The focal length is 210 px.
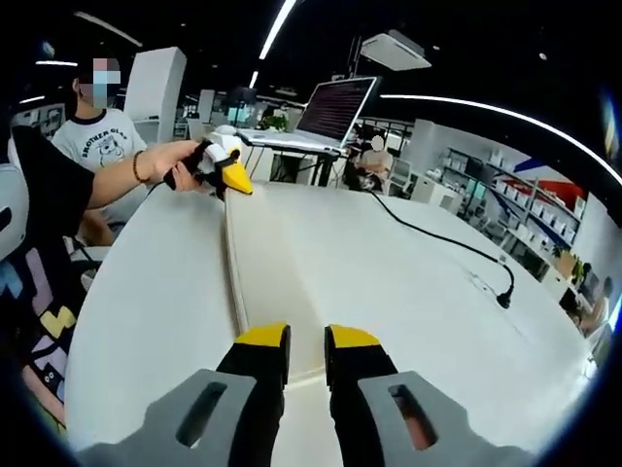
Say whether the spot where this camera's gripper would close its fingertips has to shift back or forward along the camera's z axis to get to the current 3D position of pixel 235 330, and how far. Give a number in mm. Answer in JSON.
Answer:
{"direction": "forward", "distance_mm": 19}

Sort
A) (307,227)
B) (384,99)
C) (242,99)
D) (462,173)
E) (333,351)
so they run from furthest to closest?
(384,99) > (462,173) > (242,99) > (307,227) > (333,351)

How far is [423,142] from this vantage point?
4.422 metres

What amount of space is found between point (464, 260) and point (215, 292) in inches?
19.52

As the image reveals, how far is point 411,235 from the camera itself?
42.2cm

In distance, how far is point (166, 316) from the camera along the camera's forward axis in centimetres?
13.4

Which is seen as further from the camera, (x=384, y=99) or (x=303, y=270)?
(x=384, y=99)

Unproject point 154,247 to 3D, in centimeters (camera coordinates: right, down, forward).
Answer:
(-19.0, 1.8, 20.1)

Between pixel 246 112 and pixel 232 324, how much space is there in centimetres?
411.4

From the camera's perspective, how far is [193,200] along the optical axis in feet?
1.104

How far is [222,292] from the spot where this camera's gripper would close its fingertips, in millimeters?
107

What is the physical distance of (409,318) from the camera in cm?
19.7

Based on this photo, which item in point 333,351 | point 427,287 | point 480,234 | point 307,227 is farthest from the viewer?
point 480,234

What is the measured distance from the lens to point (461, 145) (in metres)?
3.682

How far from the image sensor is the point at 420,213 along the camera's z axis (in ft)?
2.091

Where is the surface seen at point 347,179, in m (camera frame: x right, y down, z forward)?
(0.435, -0.600, 2.213)

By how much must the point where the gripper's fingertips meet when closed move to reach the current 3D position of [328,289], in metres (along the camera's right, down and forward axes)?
(0.010, 0.006, 0.091)

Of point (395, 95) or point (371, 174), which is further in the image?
point (395, 95)

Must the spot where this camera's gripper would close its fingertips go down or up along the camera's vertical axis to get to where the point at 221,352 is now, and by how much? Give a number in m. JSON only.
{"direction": "down", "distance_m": 0.034}

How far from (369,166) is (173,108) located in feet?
15.254

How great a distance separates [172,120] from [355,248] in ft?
18.046

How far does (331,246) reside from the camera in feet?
0.989

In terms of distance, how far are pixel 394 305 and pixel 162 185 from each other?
494 millimetres

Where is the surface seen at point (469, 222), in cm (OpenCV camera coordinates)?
(314.9, -21.6, 310.5)

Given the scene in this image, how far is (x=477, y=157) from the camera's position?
335.8cm

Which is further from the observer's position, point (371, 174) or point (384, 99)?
point (384, 99)

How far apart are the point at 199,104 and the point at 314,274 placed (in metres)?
5.539
